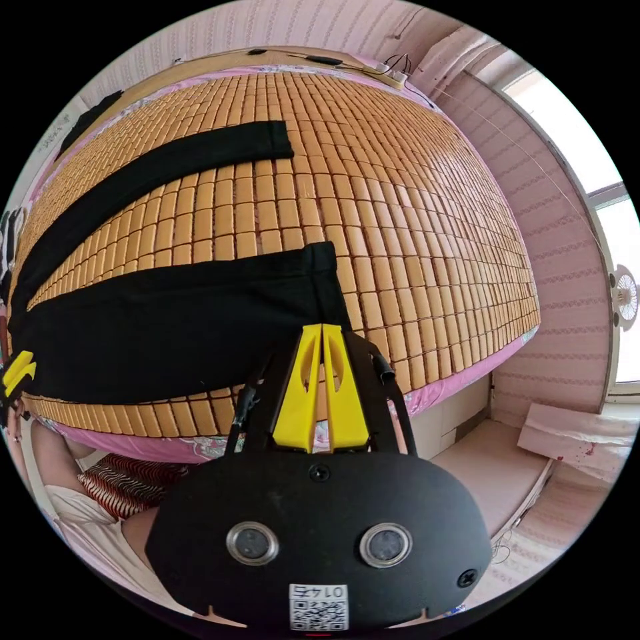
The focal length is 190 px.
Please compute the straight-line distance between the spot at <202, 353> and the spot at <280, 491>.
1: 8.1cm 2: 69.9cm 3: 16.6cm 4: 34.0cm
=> 3: 16.6cm
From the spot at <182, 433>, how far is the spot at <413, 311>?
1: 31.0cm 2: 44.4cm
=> 1: 31.0cm
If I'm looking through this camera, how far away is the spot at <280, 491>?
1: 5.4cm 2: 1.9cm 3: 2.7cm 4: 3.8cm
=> 4: 3.8cm
